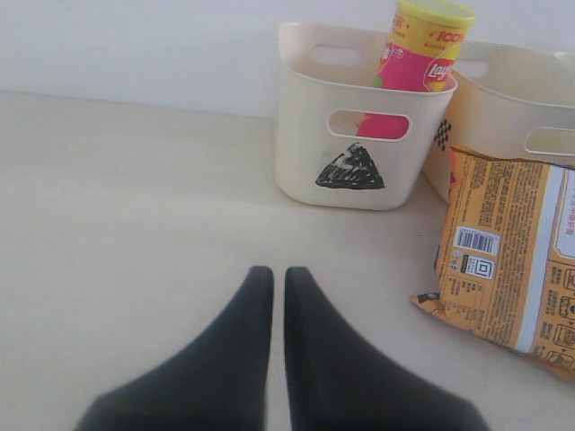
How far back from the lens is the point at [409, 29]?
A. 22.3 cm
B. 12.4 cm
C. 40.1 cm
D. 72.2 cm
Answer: C.
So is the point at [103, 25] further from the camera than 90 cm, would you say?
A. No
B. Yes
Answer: A.
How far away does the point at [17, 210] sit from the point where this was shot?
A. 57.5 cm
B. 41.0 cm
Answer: B.
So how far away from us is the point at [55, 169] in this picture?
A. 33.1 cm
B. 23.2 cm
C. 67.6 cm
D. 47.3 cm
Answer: D.
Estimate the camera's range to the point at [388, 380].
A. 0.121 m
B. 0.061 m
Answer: B.
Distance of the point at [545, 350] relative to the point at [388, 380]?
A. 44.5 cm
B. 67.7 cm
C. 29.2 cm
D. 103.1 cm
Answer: C.
